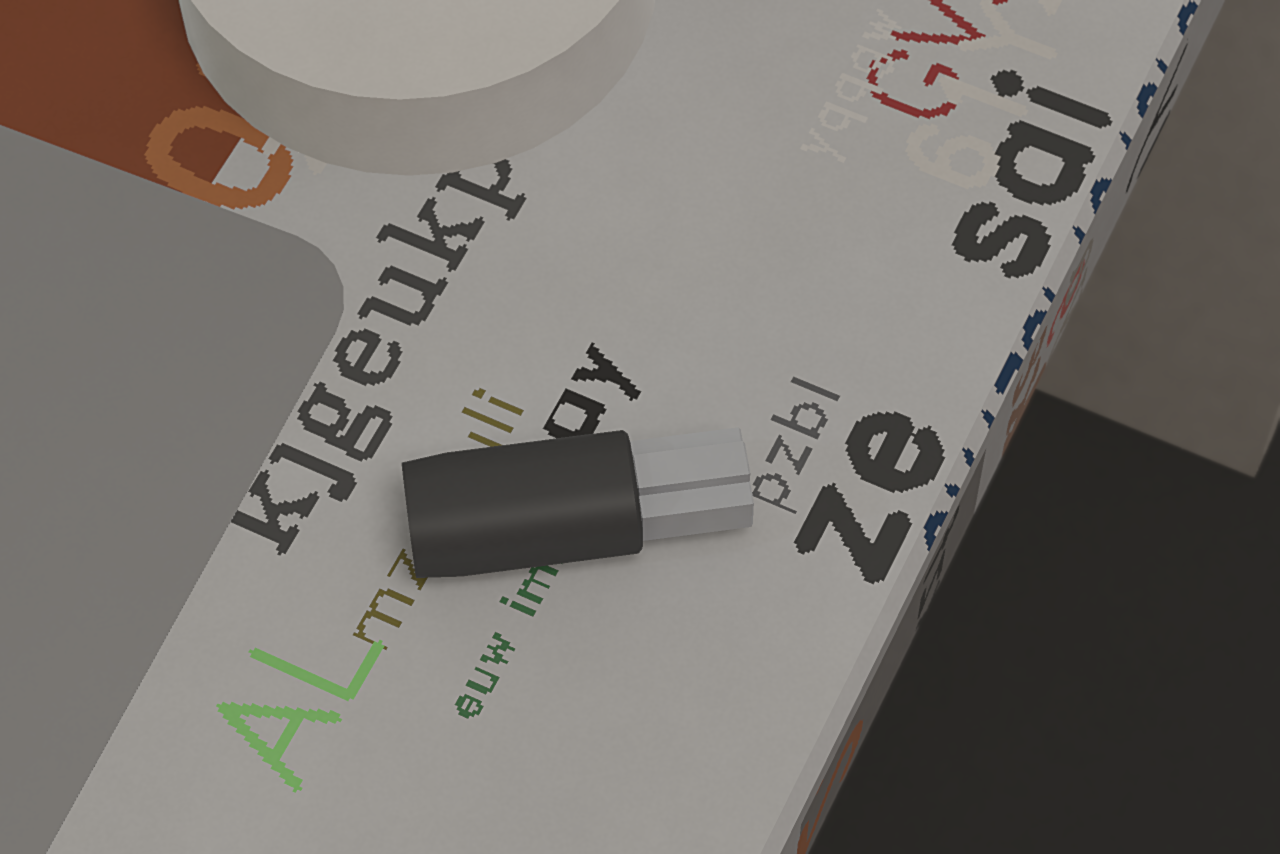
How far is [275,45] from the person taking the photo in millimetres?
446

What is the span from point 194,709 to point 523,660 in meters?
0.043

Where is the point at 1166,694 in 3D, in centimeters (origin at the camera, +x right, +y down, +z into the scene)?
(17.7, 9.0, 108.0)

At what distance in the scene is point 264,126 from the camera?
45.9cm

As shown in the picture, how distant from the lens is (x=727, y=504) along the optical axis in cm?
42.0

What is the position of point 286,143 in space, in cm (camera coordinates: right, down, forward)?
(-5.1, -4.1, 45.9)

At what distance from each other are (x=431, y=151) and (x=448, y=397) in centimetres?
3.7

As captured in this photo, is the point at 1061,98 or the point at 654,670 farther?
the point at 1061,98

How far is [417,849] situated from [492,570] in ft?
0.126

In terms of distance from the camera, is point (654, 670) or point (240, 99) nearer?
point (654, 670)

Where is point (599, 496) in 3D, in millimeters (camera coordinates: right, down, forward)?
(-5, 9, 417)

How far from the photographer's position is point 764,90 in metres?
0.465

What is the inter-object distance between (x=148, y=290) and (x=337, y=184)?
0.031m

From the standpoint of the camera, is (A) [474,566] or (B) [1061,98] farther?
(B) [1061,98]

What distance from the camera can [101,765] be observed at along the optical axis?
414 millimetres

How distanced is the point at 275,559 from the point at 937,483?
0.090 metres

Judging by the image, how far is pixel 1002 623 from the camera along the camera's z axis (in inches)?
43.05

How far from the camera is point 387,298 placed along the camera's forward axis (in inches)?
17.64

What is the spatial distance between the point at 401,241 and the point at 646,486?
0.193 ft

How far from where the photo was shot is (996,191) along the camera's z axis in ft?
1.496

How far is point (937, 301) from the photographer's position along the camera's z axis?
44.7cm
